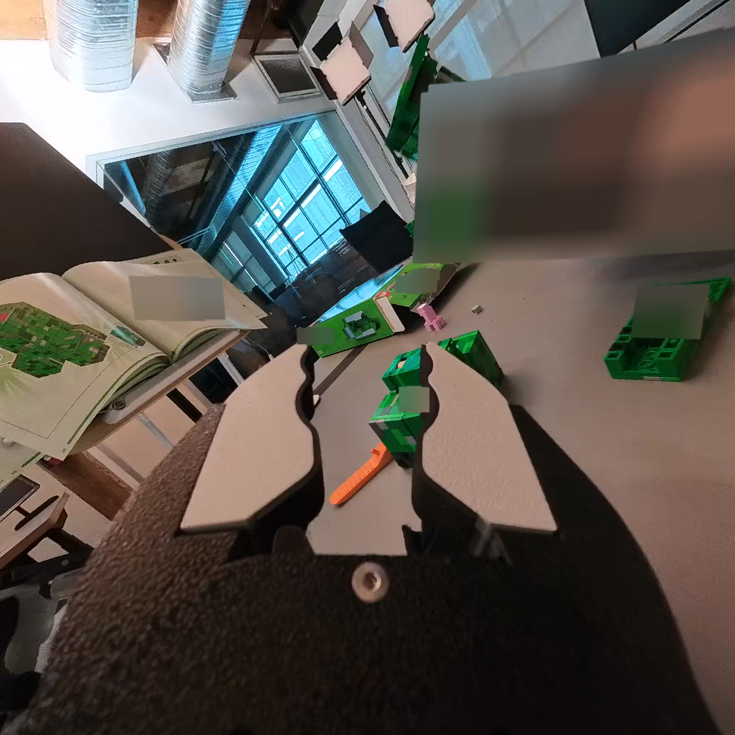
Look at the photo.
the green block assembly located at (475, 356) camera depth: 0.23 m.
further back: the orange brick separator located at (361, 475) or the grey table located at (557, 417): The orange brick separator.
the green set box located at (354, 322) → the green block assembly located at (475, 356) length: 0.37 m.
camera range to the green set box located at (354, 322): 0.58 m.
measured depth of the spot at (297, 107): 3.46 m.
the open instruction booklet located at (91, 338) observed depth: 0.33 m.
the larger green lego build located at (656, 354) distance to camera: 0.17 m.
